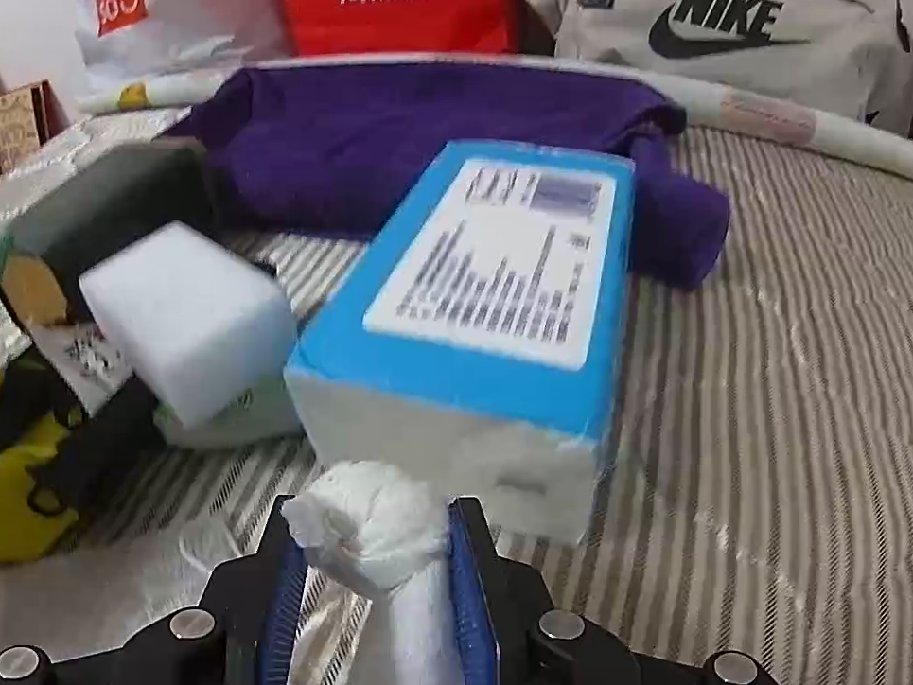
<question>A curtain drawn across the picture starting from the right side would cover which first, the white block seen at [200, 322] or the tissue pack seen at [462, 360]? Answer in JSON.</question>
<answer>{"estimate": "the tissue pack"}</answer>
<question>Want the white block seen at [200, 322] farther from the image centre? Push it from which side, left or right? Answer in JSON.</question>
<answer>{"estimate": "right"}</answer>
